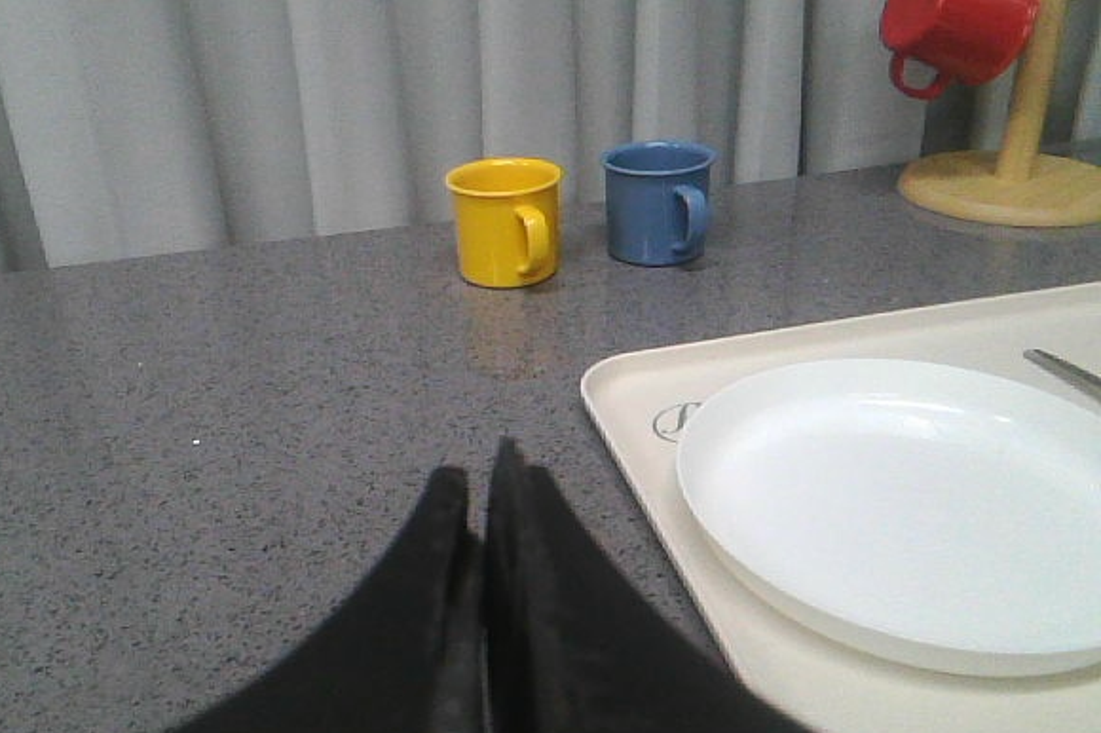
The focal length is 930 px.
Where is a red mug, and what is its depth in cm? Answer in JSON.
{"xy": [955, 16], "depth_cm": 61.3}
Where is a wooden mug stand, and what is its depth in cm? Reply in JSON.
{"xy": [1014, 187], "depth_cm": 69.6}
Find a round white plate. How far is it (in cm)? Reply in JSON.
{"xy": [908, 506], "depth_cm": 37.9}
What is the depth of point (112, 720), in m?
0.310
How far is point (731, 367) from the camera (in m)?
0.491
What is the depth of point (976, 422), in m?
0.422
